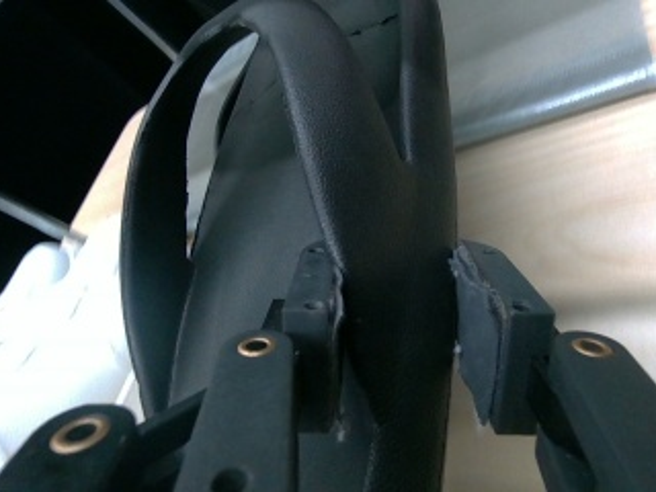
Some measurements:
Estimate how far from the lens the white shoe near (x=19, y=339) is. About 25.5 centimetres.
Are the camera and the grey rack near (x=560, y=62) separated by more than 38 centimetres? No.
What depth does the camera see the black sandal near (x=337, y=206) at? About 8.0 centimetres.
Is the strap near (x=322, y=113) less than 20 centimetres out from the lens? Yes.
